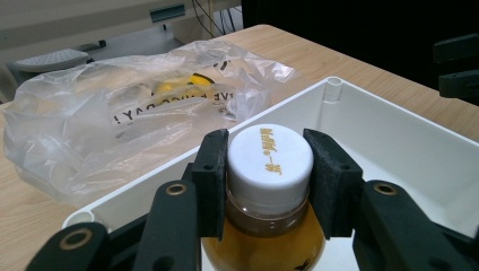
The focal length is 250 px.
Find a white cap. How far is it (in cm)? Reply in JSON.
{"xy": [270, 153], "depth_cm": 8.6}
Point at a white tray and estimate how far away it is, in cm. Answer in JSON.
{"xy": [408, 153], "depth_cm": 25.1}
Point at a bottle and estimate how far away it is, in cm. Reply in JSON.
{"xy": [273, 236], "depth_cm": 8.4}
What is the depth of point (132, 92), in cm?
33.5
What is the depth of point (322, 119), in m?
0.307
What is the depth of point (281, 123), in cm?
26.1
